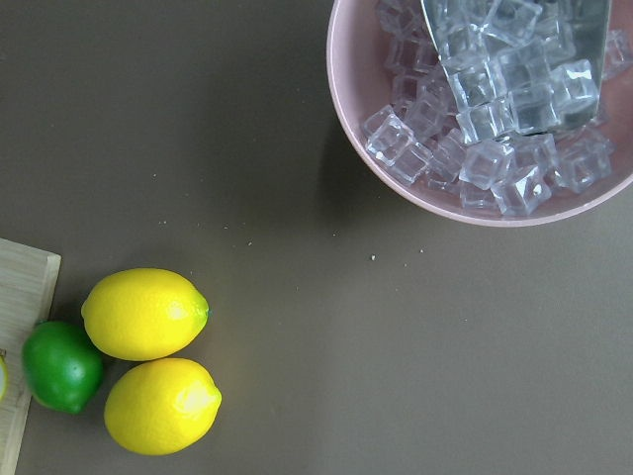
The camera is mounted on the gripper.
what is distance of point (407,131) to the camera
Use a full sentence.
From where the picture was taken, point (407,131) is about 0.286 m away.

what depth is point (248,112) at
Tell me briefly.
The camera's distance to point (248,112) comes out to 0.366 m.

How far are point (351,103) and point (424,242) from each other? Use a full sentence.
The real-world distance between point (351,103) and point (424,242) is approximately 0.125 m.

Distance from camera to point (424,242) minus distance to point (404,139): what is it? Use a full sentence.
The distance from the camera to point (424,242) exceeds that to point (404,139) by 0.066 m.

